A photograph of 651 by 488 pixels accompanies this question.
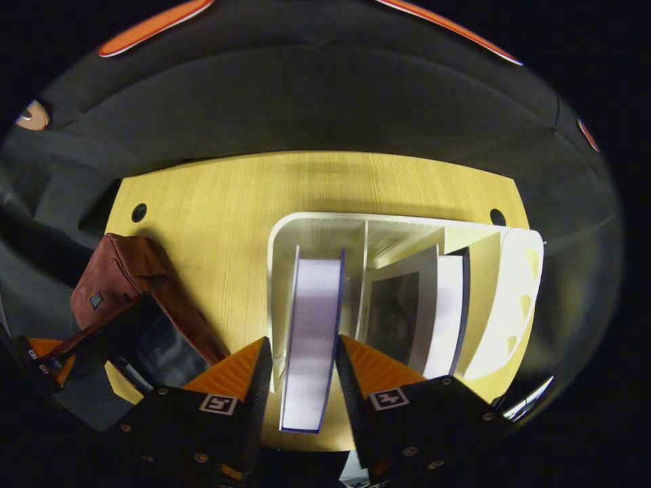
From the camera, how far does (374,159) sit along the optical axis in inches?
16.60

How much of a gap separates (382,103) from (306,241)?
218 mm

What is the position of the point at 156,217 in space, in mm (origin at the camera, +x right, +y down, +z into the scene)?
(-381, -74, 387)

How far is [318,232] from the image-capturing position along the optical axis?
0.231 m

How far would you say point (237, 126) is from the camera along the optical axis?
0.259 metres

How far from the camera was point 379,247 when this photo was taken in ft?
0.940

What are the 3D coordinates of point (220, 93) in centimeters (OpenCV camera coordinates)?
(-11.0, -20.0, 17.2)

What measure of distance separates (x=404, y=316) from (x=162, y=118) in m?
0.398

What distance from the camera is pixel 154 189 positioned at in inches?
15.88

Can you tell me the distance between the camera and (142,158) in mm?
292

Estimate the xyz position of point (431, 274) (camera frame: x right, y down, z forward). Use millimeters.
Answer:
(78, 24, 146)

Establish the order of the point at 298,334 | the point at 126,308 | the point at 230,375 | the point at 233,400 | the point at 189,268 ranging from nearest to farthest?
the point at 233,400 < the point at 230,375 < the point at 298,334 < the point at 126,308 < the point at 189,268

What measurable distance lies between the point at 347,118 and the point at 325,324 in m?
0.284

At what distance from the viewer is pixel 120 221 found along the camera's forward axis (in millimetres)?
383

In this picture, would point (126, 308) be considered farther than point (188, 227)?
No

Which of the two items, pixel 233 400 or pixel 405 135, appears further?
pixel 405 135

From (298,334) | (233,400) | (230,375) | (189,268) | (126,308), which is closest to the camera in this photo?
(233,400)

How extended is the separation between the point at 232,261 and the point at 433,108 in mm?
417

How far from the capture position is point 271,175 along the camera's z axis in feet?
1.343

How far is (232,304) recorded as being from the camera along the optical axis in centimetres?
34.7

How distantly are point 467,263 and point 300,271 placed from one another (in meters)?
0.126

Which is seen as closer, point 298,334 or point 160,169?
point 298,334

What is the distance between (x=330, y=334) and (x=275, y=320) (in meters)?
0.083
